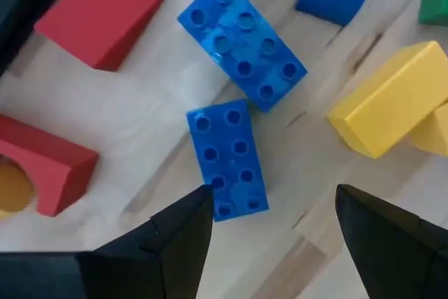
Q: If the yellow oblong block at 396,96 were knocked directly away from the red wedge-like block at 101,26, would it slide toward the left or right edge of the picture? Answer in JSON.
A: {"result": "right"}
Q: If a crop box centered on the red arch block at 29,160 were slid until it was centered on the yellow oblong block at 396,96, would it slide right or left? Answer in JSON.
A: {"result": "right"}
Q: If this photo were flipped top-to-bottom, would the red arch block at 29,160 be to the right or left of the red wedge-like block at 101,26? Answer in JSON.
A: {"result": "left"}
